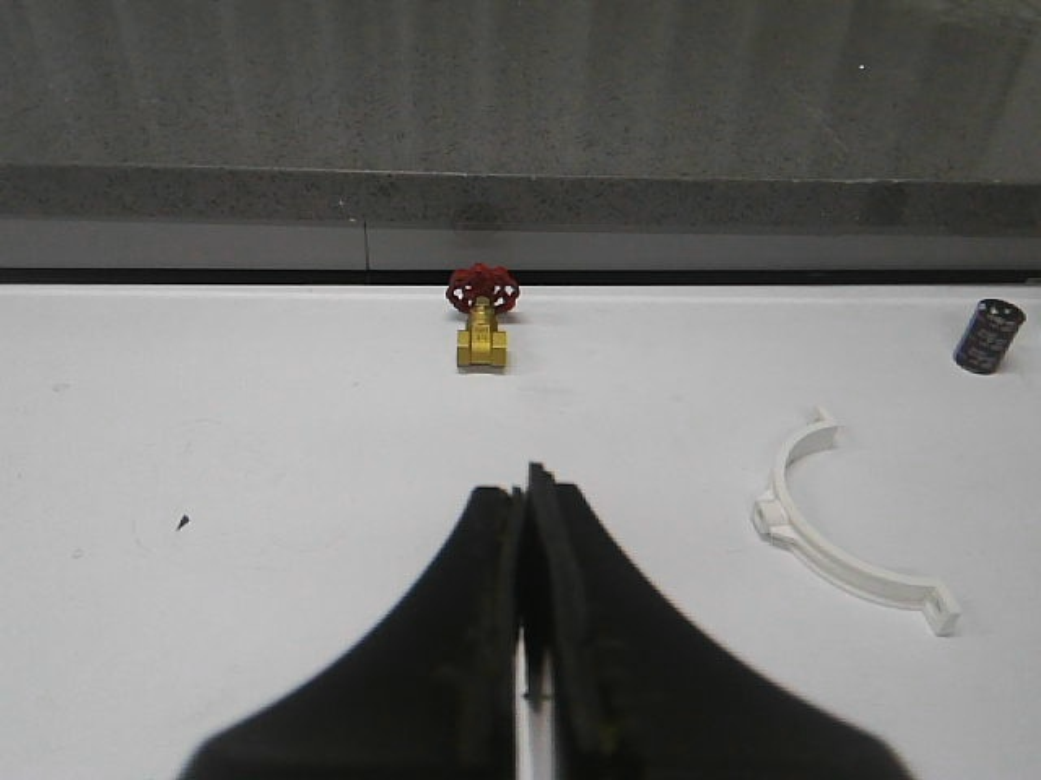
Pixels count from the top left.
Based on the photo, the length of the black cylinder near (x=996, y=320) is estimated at 2 in.
